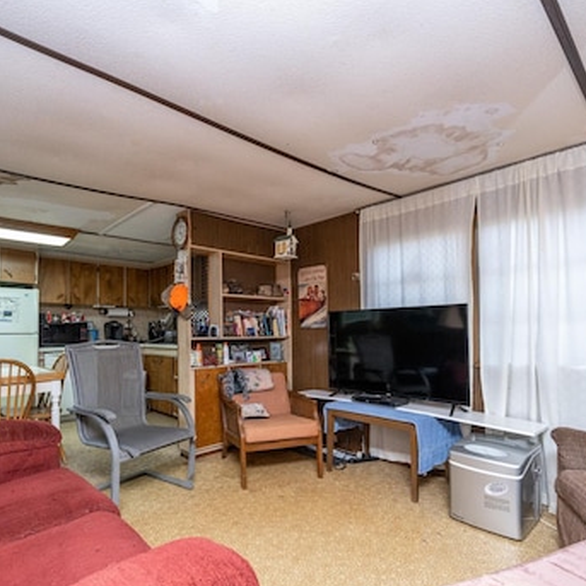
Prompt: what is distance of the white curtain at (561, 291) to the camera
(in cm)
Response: 231.0

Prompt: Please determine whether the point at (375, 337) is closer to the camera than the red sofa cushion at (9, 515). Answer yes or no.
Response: No

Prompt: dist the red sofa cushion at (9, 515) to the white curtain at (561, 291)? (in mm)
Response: 2566

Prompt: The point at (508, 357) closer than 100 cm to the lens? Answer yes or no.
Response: No

